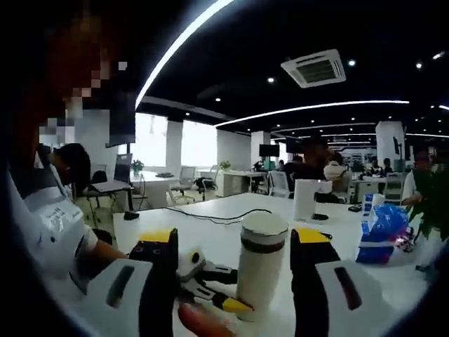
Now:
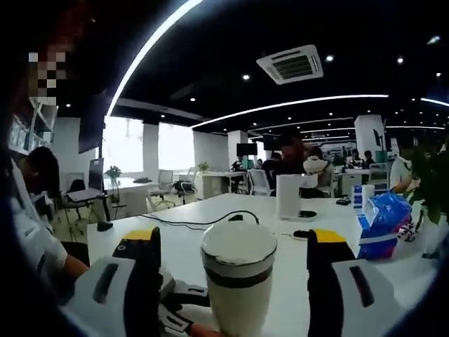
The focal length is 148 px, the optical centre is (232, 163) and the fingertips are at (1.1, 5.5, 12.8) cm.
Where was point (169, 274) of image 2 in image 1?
[202, 255]
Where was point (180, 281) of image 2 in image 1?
[209, 261]
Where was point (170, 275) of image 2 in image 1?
[202, 256]
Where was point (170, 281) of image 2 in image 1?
[202, 261]
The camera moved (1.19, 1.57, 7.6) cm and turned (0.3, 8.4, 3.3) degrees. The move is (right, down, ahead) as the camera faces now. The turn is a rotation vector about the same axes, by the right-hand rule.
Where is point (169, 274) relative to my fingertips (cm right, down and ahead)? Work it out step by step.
In image 1: (202, 255)
Lens distortion: too large to triangulate
Estimated depth ≈ 16.7 cm
Right of the camera ≈ -9.7 cm
Down from the camera ≈ 17.2 cm
Offset = (right, down, depth) − fingertips = (-9.7, 17.2, 16.7) − (1.1, 5.5, 12.8) = (-10.8, 11.7, 3.9) cm
Is that point where the fingertips would close? no
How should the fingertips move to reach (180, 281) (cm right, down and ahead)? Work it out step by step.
In image 1: (209, 261)
Lens distortion: too large to triangulate
Estimated depth ≈ 18.3 cm
Right of the camera ≈ -8.8 cm
Down from the camera ≈ 20.2 cm
Offset = (right, down, depth) − fingertips = (-8.8, 20.2, 18.3) − (1.1, 5.5, 12.8) = (-9.9, 14.7, 5.5) cm
Is that point where the fingertips would close? no
